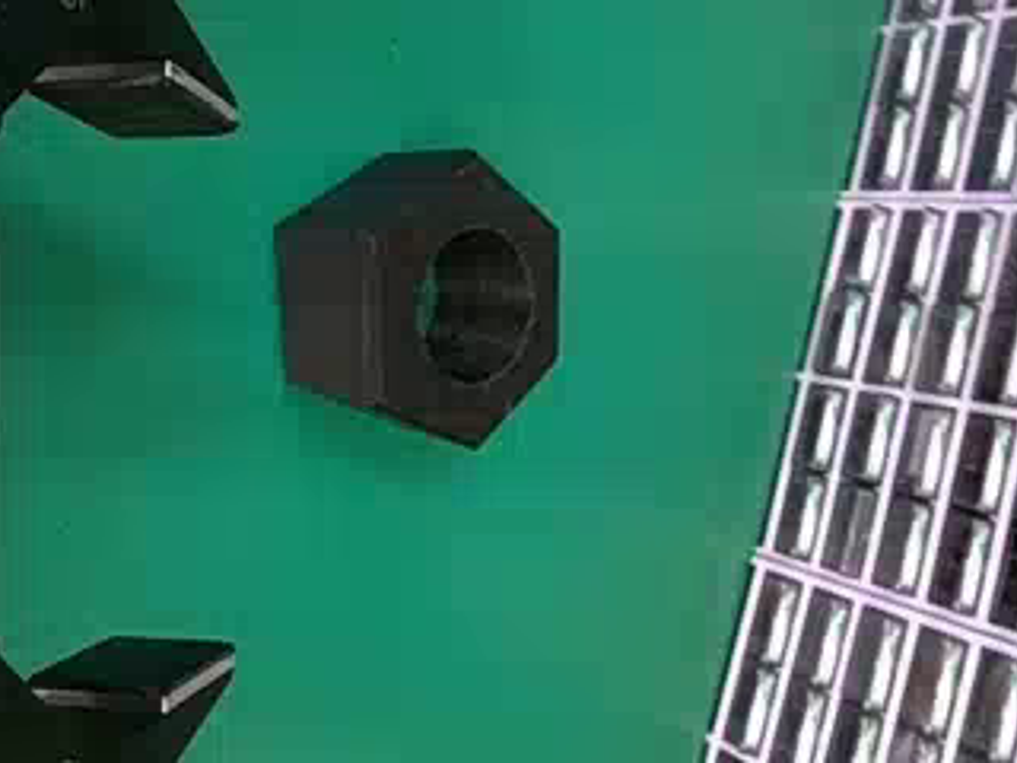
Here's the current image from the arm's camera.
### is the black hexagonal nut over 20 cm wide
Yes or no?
no

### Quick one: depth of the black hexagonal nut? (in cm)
27.1 cm

